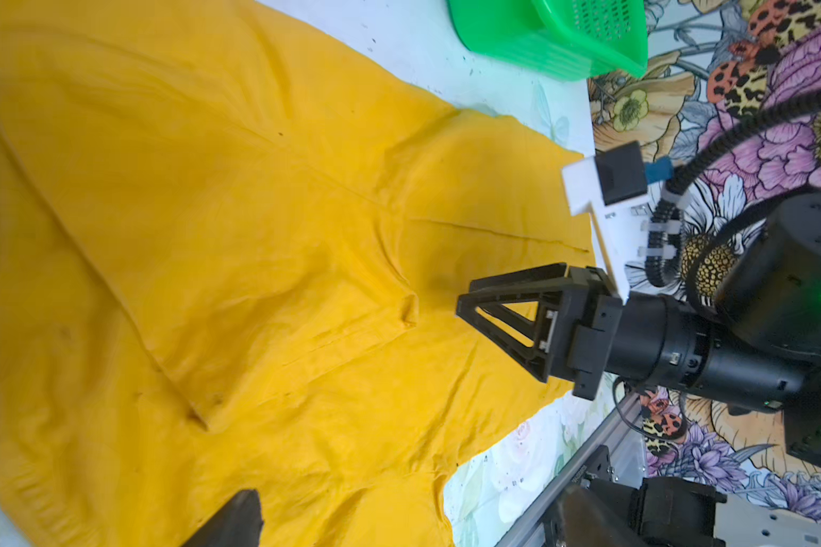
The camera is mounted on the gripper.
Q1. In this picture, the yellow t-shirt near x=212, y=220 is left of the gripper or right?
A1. left

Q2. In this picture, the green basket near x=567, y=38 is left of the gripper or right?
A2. right

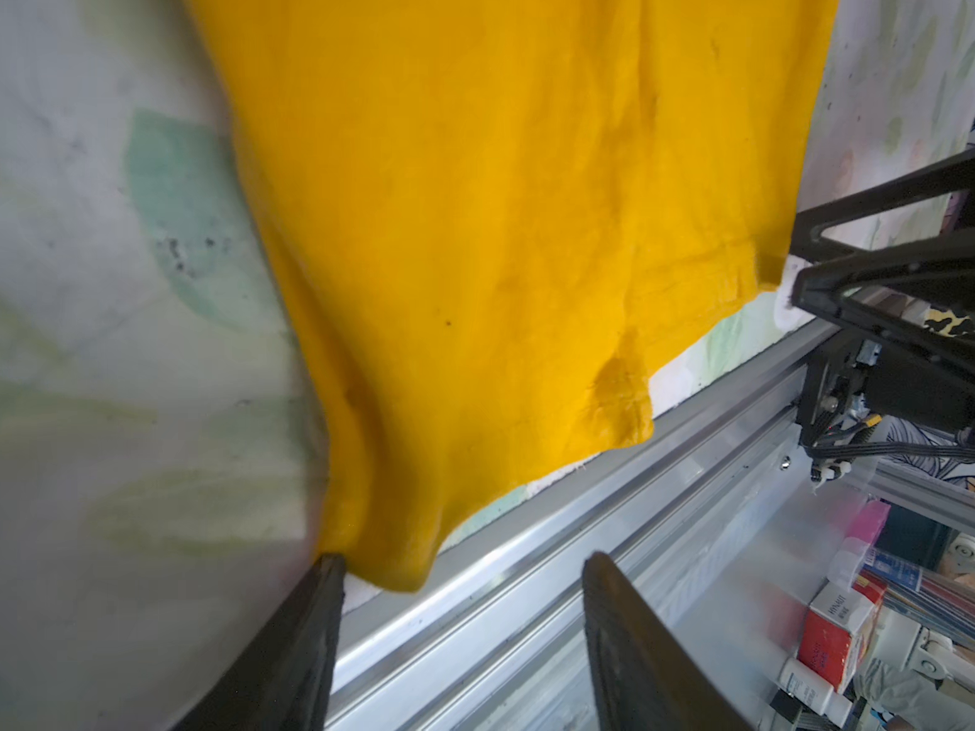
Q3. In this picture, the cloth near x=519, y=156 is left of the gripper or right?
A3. right

